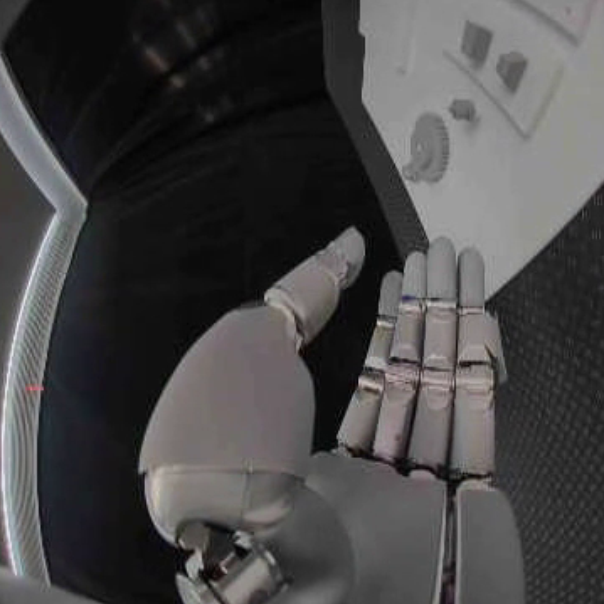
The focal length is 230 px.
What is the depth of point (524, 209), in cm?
12.2
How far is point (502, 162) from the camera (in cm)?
12.9
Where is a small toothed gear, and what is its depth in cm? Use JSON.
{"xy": [429, 138], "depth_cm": 19.9}
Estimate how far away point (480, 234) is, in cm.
18.0
